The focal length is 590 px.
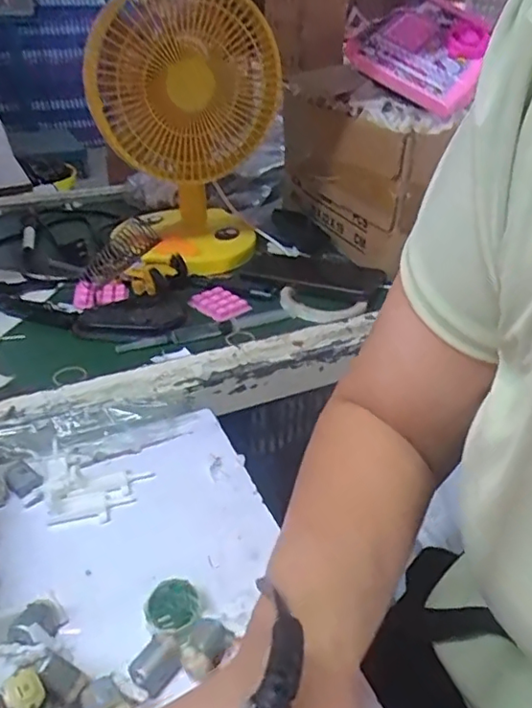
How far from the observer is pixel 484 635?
0.378 m

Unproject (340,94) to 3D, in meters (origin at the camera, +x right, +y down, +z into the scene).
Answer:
(0.095, -0.330, 0.740)

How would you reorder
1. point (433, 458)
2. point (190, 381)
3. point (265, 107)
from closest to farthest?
point (433, 458) → point (190, 381) → point (265, 107)

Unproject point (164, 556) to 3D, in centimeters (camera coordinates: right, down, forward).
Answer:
(-6.7, 13.3, 40.0)

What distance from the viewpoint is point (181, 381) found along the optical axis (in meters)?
0.540

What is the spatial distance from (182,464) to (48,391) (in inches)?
5.64

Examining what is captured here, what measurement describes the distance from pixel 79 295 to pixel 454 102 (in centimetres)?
46.7

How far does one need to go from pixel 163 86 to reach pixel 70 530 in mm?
486

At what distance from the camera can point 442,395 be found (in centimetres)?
36.0

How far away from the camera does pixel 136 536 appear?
16.31 inches

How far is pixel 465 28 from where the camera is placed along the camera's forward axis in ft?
2.149

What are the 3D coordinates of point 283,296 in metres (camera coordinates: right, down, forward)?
(0.020, -0.067, 0.688)

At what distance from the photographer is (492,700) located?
360 mm

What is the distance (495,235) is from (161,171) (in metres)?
0.505

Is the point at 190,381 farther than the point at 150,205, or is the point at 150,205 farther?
the point at 150,205

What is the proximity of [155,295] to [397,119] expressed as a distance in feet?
1.131

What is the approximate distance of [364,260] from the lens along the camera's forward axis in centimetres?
74.8

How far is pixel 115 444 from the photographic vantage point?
1.590 ft

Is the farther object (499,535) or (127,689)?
(127,689)

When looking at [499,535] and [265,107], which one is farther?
[265,107]

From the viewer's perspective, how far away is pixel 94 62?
1.915 feet

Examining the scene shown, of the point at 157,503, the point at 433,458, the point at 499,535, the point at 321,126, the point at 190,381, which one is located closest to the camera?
the point at 499,535

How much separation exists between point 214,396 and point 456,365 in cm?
25.7
